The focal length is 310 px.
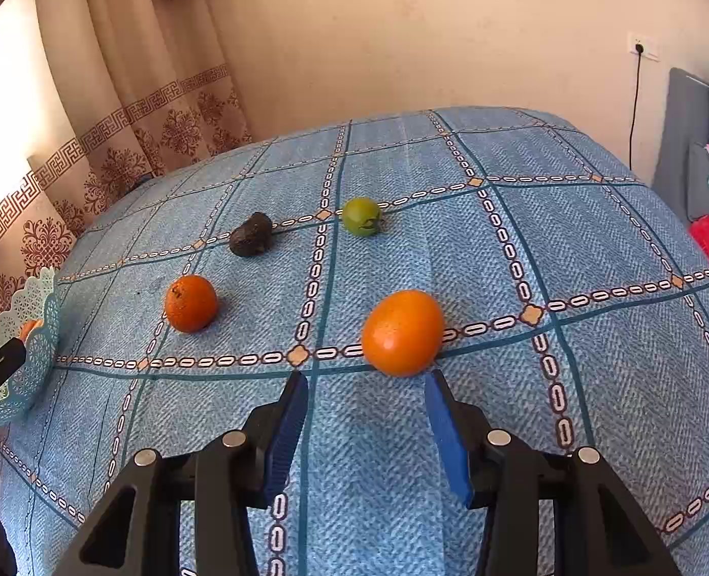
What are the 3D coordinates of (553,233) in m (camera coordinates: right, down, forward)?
(0.131, -0.037, 0.175)

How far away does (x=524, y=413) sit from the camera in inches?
4.37

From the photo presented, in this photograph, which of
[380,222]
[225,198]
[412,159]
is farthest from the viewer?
[225,198]

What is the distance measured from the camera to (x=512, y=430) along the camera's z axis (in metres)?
0.108

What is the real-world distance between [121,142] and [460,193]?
0.692 m

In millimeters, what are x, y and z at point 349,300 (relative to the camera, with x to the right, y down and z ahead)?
(-3, 8, 183)

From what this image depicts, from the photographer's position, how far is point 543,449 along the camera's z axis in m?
0.099

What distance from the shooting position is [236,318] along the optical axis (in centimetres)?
19.4

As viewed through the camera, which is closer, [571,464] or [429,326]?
[571,464]

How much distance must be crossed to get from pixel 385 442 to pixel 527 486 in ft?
0.253

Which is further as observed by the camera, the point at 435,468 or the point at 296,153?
the point at 296,153

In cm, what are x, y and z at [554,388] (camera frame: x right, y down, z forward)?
(8.8, 4.4, 11.3)

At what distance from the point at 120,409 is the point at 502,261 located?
0.881 feet

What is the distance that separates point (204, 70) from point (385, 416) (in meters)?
1.136

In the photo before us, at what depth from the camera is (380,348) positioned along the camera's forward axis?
0.436 ft

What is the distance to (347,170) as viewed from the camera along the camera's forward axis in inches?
11.56

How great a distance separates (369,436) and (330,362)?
0.151 feet

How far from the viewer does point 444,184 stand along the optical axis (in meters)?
0.237

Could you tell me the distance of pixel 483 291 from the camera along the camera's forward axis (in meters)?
0.163

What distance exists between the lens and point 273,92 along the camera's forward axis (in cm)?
90.6

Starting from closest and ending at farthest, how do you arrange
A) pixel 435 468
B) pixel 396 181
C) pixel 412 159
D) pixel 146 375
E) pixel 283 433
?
pixel 283 433, pixel 435 468, pixel 146 375, pixel 396 181, pixel 412 159

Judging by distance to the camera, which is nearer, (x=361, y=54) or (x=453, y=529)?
(x=453, y=529)

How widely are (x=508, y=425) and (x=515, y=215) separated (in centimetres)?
14.4
